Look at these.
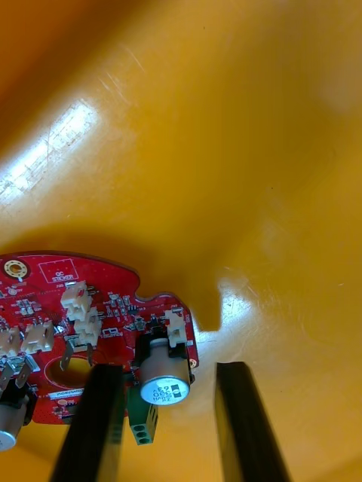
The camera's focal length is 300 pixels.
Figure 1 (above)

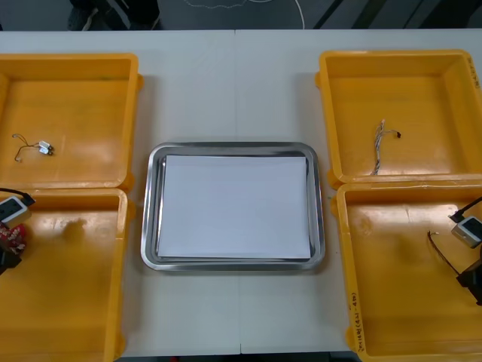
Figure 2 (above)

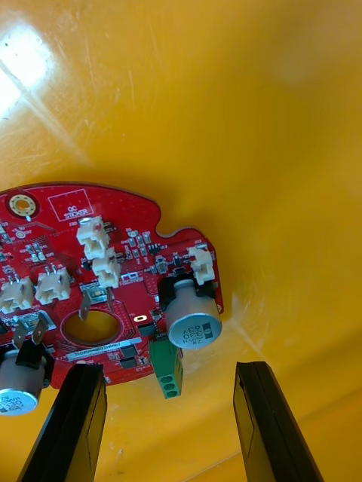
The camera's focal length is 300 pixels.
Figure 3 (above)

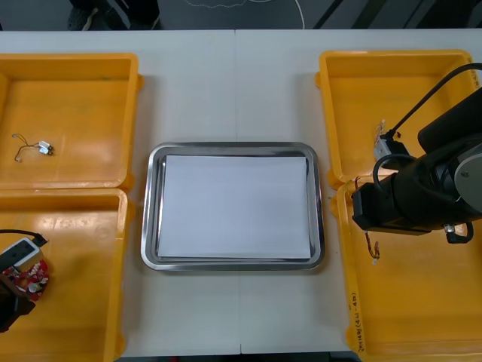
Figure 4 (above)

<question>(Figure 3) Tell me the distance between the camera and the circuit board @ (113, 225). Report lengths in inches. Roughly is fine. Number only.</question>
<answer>3</answer>
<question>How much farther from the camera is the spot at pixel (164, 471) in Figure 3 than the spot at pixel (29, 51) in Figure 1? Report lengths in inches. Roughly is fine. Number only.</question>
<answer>3</answer>
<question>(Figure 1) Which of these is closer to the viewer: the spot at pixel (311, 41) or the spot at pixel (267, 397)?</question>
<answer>spot at pixel (311, 41)</answer>
